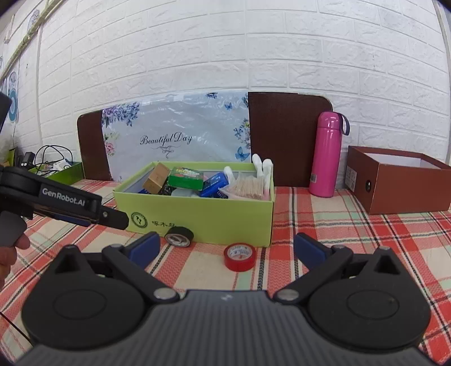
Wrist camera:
How wide do my fingers need to spread to hold the red tape roll? -> Something like 0.045 metres.
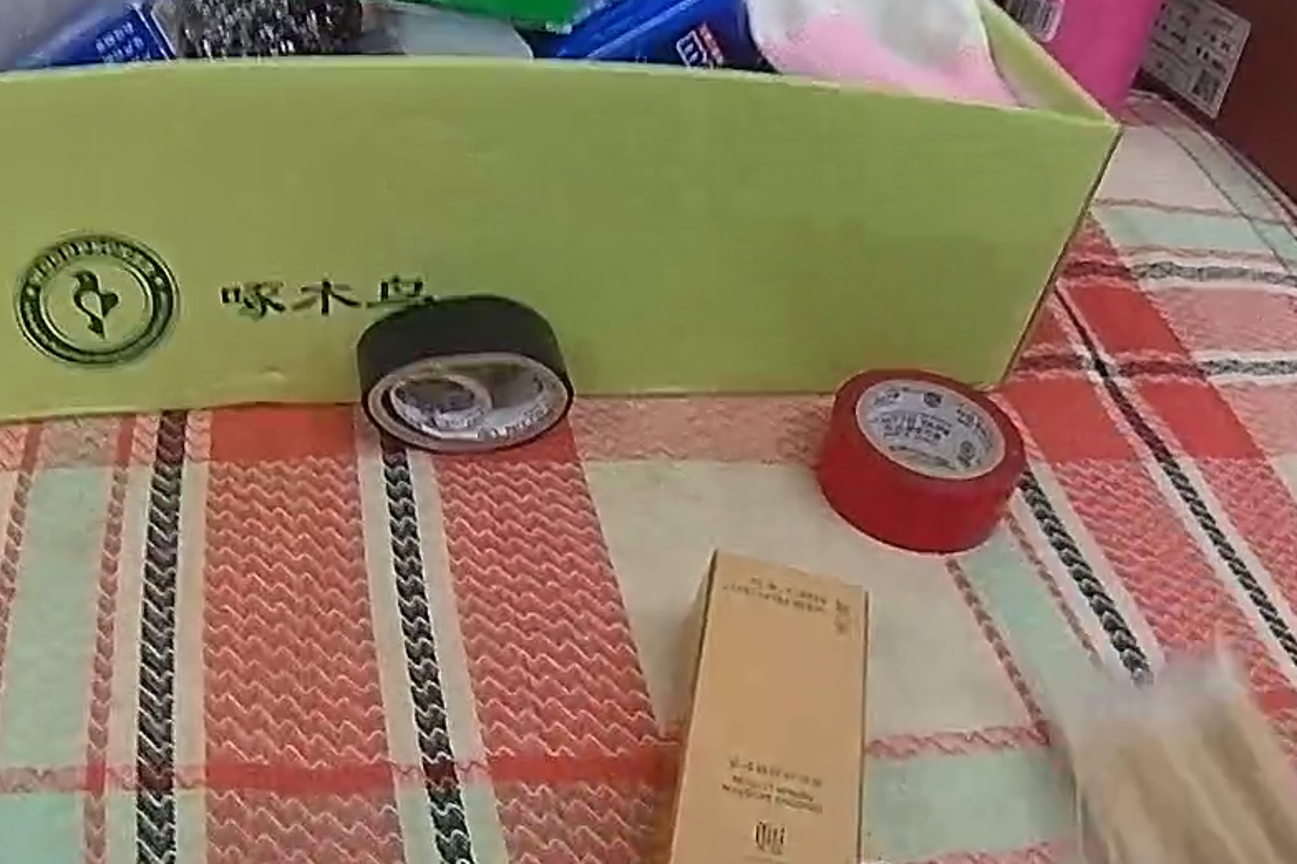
How wide do my fingers need to spread to hold the black tape roll @ [470, 373]? -> Something like 0.044 metres.
